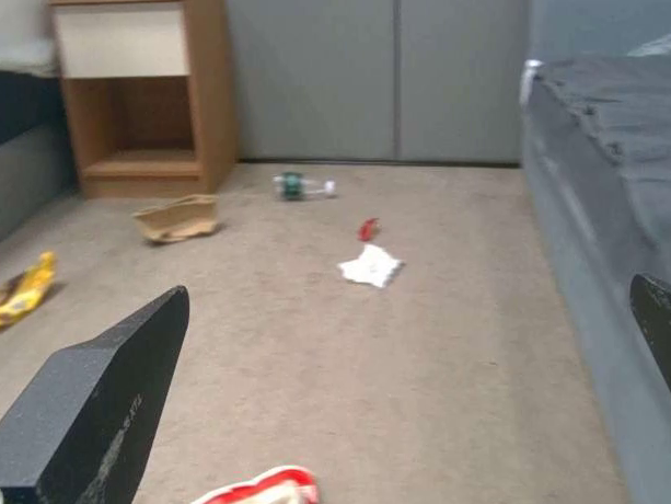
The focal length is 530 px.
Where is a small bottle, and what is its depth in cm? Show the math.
Pixel: (289, 184)
Edges: (274, 185), (334, 185)
Span in the image = 334 - 274 = 60 px
Actual span ≈ 17.4 cm
Depth = focal length · actual span / span in the image = 530 · 17.4 / 60 = 153.7 cm
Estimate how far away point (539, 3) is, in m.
1.42
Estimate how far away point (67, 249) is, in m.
1.29
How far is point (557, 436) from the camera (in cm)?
77.4
